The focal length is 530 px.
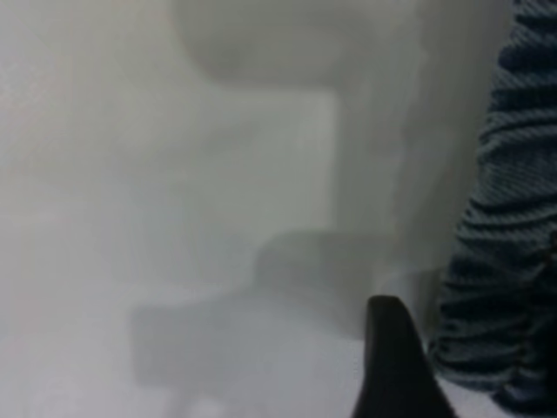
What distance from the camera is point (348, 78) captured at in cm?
10.8

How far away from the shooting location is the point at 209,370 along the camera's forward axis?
0.421 feet

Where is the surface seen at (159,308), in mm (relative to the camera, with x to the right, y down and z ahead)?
(-29, 21, 124)

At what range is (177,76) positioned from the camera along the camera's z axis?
0.357ft

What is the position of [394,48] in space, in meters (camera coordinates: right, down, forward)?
(0.021, -0.033, 0.104)

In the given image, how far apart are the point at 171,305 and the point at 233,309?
0.01 m

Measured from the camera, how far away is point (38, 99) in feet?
0.36

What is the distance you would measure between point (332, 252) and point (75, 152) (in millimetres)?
59

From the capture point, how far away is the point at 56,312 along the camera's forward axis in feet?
0.41

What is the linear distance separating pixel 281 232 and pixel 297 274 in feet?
0.04

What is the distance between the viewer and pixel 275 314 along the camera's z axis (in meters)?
0.12

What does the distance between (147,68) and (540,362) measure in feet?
0.35

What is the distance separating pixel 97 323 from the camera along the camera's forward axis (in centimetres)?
12.5

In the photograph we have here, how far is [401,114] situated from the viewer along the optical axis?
0.11 m

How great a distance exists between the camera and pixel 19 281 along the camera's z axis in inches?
4.75

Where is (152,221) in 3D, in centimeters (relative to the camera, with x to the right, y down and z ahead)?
(-2.9, 0.1, 11.8)

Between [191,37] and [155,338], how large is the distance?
68 millimetres
